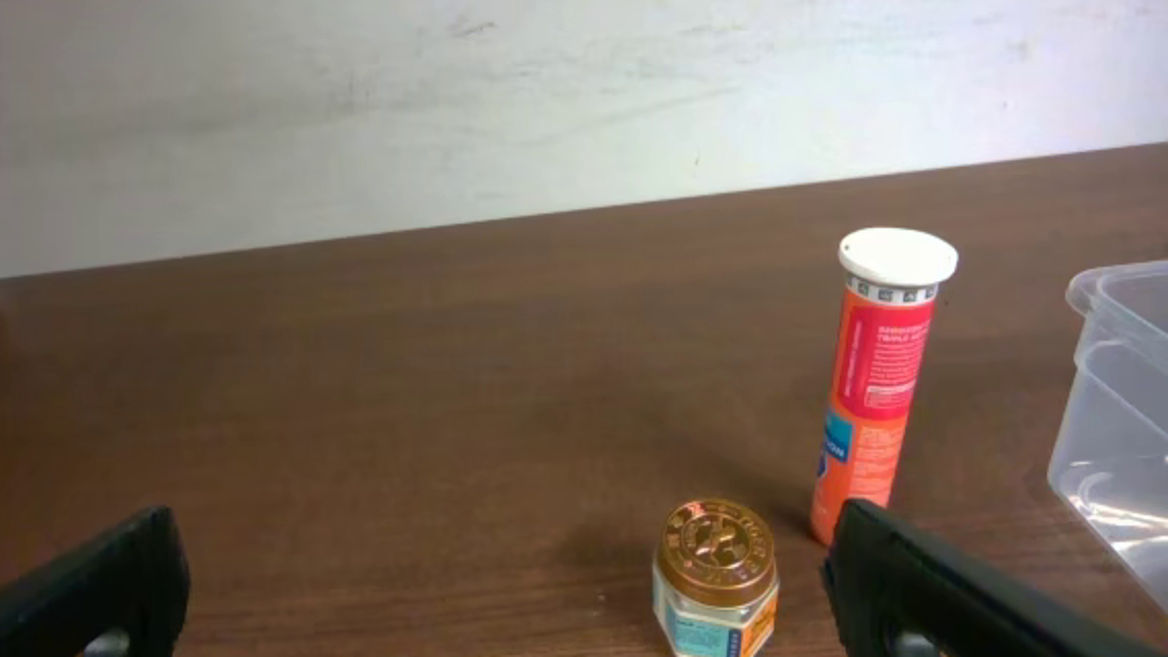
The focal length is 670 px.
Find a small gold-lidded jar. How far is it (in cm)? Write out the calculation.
Position in the image: (713, 561)
Opposite edges: (653, 584), (776, 584)
Size in the image = 776 - 653 = 123 px
Real size ≈ 4.1 cm
Depth = focal length × real size / size in the image = 670 × 4.1 / 123 = 22.3 cm
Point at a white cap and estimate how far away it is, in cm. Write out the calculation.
Position in the image: (891, 257)
Opposite edges: (840, 257), (957, 257)
Size in the image = 957 - 840 = 117 px
Real size ≈ 3.7 cm
Depth = focal length × real size / size in the image = 670 × 3.7 / 117 = 21.2 cm
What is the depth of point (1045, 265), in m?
0.446
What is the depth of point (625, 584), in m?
0.278
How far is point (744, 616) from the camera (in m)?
0.217
